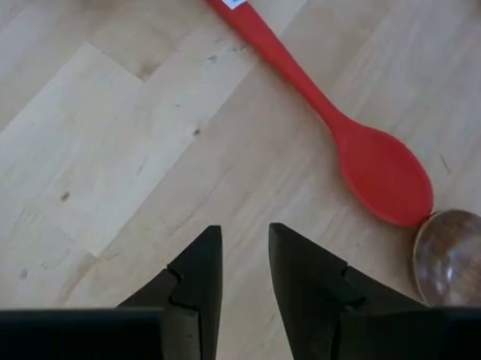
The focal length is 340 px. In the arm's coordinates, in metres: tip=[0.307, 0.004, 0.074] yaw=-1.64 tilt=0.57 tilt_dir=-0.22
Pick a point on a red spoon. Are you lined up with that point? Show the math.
Red spoon: at (385, 174)
Spot straight below the gripper: (216, 241)
Error right in the picture ~ 0.094 m
Error up in the picture ~ 0.037 m
Picture right, in the arm's axes = (cos(yaw), sin(yaw)) = (cos(-1.64), sin(-1.64)) = (-0.069, -0.998)
Picture up, in the arm's axes = (-sin(yaw), cos(yaw)) = (0.998, -0.069)
Move = error right * picture right + error up * picture up = 0.094 * (-0.069, -0.998) + 0.037 * (0.998, -0.069) = (0.030, -0.096) m
New position = tip + move = (0.307, 0.004) + (0.030, -0.096) = (0.337, -0.092) m
Distance to move = sqrt(0.030**2 + (-0.096)**2) = 0.101 m
Lined up (within 0.02 m)? 0.101 >= 0.02, so no
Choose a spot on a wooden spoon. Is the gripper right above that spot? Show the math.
Wooden spoon: at (468, 275)
Spot straight below the gripper: (216, 241)
Error right in the picture ~ 0.129 m
Error up in the picture ~ -0.018 m
Picture right, in the arm's axes = (cos(yaw), sin(yaw)) = (cos(-1.64), sin(-1.64)) = (-0.069, -0.998)
Picture up, in the arm's axes = (-sin(yaw), cos(yaw)) = (0.998, -0.069)
Move = error right * picture right + error up * picture up = 0.129 * (-0.069, -0.998) + (-0.018) * (0.998, -0.069) = (-0.027, -0.128) m
New position = tip + move = (0.307, 0.004) + (-0.027, -0.128) = (0.280, -0.124) m
Distance to move = sqrt((-0.027)**2 + (-0.128)**2) = 0.131 m
Lined up (within 0.02 m)? 0.131 >= 0.02, so no
